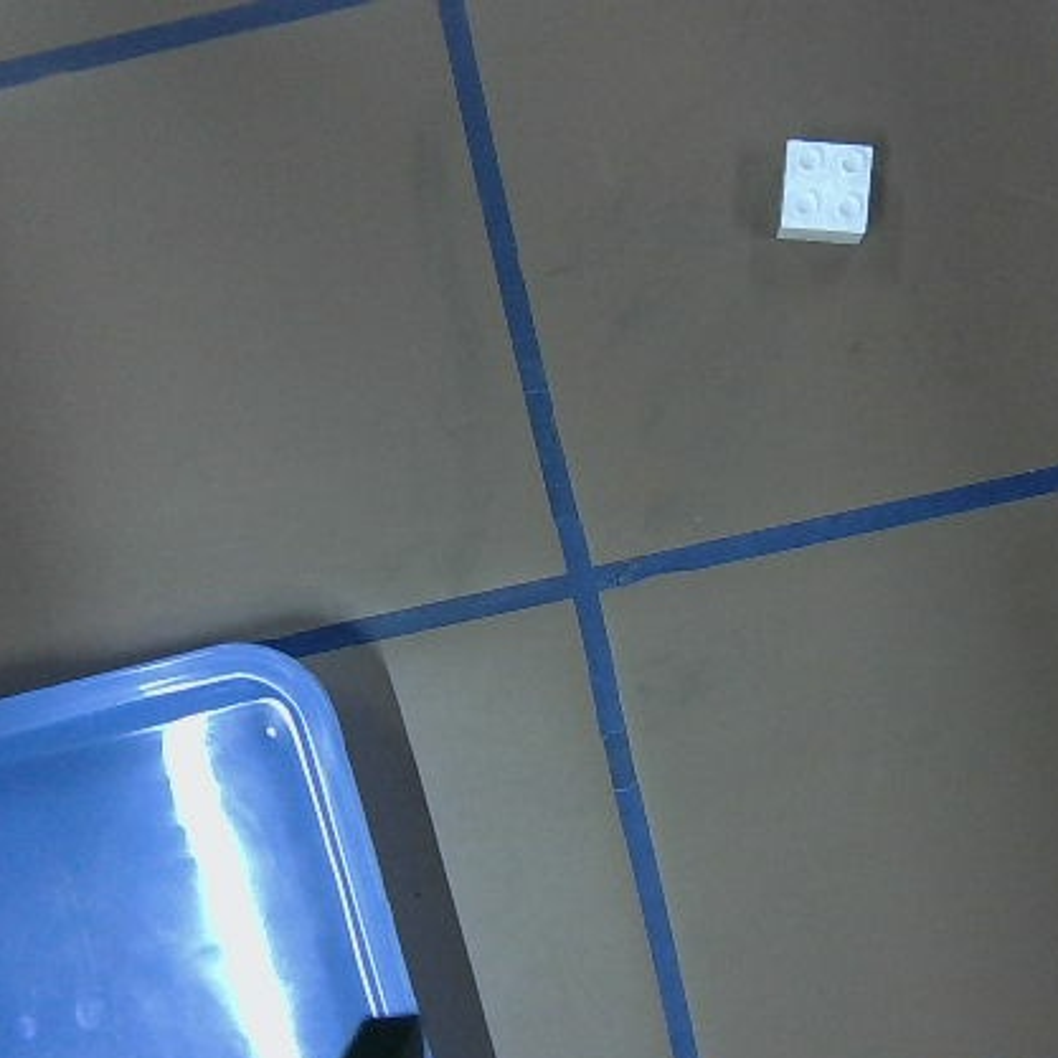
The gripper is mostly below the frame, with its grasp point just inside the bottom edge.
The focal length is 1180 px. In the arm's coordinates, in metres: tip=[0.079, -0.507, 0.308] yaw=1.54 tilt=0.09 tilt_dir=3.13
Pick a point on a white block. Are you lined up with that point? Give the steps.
White block: pixel (828, 176)
Going straight down, the gripper lands at: (725, 738)
Offset right in the image ≈ 0.043 m
Offset up in the image ≈ 0.210 m
Image right, in the arm's axes = (cos(yaw), sin(yaw)) = (cos(1.54), sin(1.54)) = (0.031, 1.000)
Image up, in the arm's axes = (-sin(yaw), cos(yaw)) = (-1.000, 0.031)
Move = offset right * image right + offset up * image up = 0.043 * (0.031, 1.000) + 0.210 * (-1.000, 0.031) = (-0.209, 0.050) m
New position = tip + move = (0.079, -0.507) + (-0.209, 0.050) = (-0.130, -0.457) m
Distance to move = sqrt((-0.209)^2 + 0.050^2) = 0.215 m
Lined up (within 0.02 m)? 0.215 >= 0.02, so no
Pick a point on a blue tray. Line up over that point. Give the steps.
Blue tray: pixel (135, 940)
Going straight down, the gripper lands at: (725, 738)
Offset right in the image ≈ -0.241 m
Offset up in the image ≈ -0.075 m
Image right, in the arm's axes = (cos(yaw), sin(yaw)) = (cos(1.54), sin(1.54)) = (0.031, 1.000)
Image up, in the arm's axes = (-sin(yaw), cos(yaw)) = (-1.000, 0.031)
Move = offset right * image right + offset up * image up = -0.241 * (0.031, 1.000) + (-0.075) * (-1.000, 0.031) = (0.068, -0.243) m
New position = tip + move = (0.079, -0.507) + (0.068, -0.243) = (0.147, -0.750) m
Distance to move = sqrt(0.068^2 + (-0.243)^2) = 0.252 m
Lined up already (within 0.02 m)? 0.252 >= 0.02, so no
